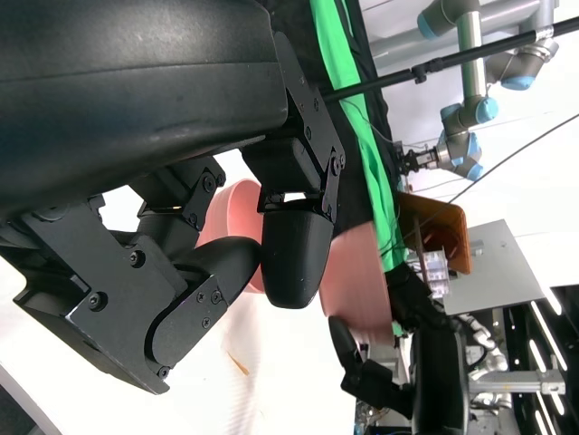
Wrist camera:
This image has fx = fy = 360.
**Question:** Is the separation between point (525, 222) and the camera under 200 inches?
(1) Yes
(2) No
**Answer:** (1)

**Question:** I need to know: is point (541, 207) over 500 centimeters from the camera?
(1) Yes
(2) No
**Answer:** (2)

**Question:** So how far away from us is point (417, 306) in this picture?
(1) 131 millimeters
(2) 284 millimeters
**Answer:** (2)

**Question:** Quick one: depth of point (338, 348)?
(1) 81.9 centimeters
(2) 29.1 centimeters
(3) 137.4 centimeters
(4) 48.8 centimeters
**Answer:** (2)

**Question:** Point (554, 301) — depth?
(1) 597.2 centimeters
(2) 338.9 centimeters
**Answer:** (2)

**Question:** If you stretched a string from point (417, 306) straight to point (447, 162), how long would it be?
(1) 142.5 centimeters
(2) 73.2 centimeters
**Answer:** (1)

